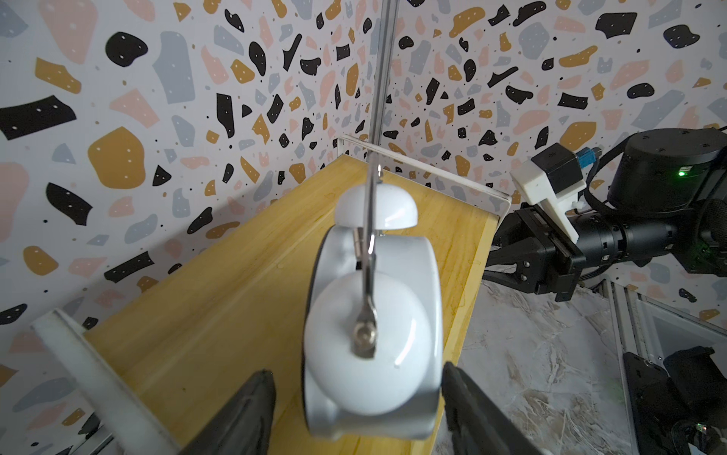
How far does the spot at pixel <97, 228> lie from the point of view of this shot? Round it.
Approximately 29cm.

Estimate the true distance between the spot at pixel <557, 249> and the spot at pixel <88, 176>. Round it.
Approximately 49cm.

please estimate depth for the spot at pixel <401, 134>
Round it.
Approximately 77cm.

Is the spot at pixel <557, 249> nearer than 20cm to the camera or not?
Nope.

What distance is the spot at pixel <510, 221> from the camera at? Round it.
Approximately 30cm.

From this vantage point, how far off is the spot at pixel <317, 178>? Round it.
Approximately 28cm.

